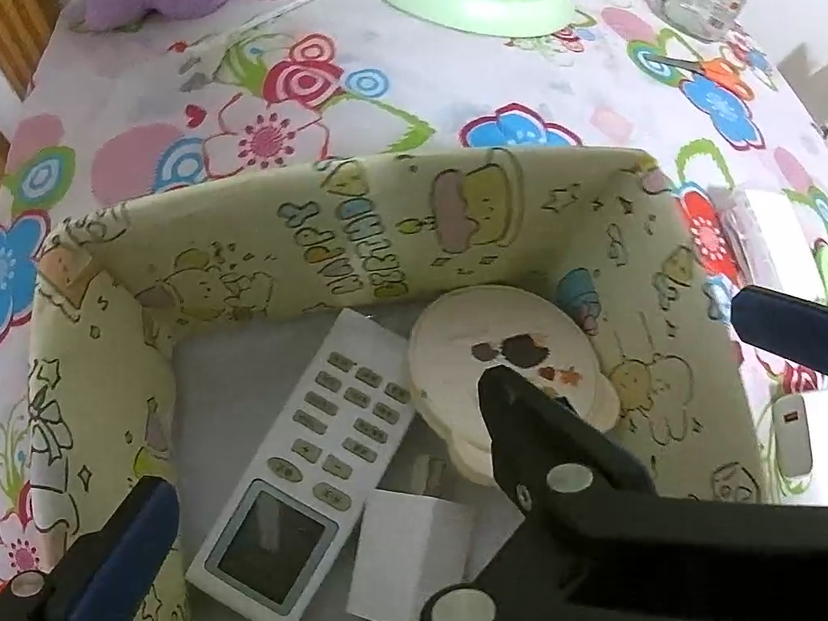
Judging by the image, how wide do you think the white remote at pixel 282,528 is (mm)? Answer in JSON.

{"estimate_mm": 42}

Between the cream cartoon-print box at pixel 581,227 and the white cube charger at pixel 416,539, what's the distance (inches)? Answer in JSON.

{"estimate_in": 4.9}

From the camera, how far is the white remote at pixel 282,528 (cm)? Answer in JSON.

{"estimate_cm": 16.3}

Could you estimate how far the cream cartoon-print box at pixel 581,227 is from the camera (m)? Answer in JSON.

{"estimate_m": 0.166}

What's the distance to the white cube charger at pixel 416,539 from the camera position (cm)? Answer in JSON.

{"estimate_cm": 14.9}

